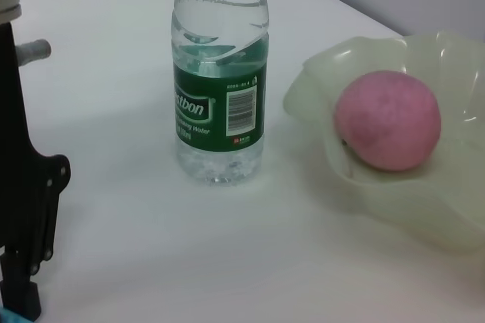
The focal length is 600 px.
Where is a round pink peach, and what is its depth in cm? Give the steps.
Position in the image: (388, 120)
Edge pixels: (354, 81), (428, 158)
Apparent span = √((428 - 354)² + (158 - 81)²) = 107 px
True span ≈ 6.6 cm
Depth = focal length · true span / apparent span = 600 · 6.6 / 107 = 37.0 cm
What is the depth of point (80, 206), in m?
0.383
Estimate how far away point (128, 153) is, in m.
0.432
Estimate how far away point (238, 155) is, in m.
0.386
